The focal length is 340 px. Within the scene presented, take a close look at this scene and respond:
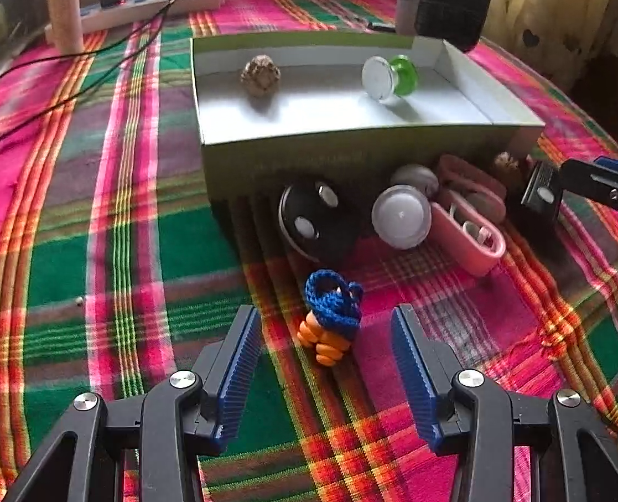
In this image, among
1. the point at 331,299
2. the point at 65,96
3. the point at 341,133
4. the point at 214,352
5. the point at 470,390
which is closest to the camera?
the point at 470,390

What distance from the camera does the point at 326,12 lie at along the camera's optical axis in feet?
1.275

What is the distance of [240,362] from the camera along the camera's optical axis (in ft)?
0.314

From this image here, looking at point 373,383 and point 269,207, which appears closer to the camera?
point 373,383

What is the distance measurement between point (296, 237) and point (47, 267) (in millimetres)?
126

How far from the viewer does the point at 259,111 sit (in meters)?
0.214

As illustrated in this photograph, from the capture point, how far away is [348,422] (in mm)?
115

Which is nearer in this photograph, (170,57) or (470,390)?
(470,390)

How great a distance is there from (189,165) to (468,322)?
16.7 cm

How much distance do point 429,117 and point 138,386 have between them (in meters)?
0.256

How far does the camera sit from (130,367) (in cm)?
11.6

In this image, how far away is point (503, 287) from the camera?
156 millimetres

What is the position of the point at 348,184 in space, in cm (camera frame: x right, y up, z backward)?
(2.1, 3.7, -18.4)

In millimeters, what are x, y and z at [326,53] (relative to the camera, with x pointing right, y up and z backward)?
(14, 168, -257)

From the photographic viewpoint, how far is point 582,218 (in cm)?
19.8

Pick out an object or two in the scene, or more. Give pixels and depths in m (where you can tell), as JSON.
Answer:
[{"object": "white puck", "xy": [401, 217], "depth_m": 0.147}, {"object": "brown woven ball", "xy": [260, 74], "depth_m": 0.205}, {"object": "pink case", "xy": [470, 227], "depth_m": 0.160}, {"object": "blue-and-orange knotted cord", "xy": [331, 321]}, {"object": "black round remote", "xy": [315, 216], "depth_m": 0.144}, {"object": "green spool", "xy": [389, 77], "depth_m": 0.222}]

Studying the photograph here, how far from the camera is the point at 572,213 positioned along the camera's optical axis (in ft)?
0.656

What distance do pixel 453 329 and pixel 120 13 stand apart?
492 millimetres
